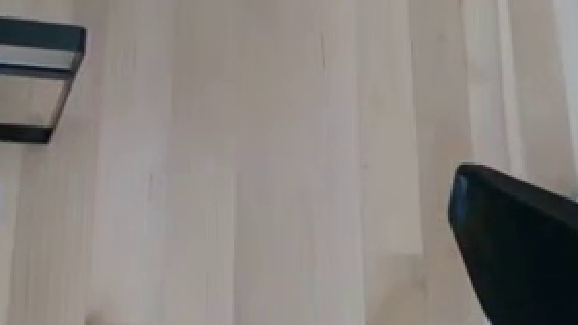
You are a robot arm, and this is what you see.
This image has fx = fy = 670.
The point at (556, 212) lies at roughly nine centimetres from the camera.
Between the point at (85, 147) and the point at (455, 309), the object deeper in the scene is the point at (455, 309).
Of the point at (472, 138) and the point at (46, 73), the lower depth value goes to the point at (46, 73).
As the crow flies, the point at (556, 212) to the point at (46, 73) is twenty-three centimetres.
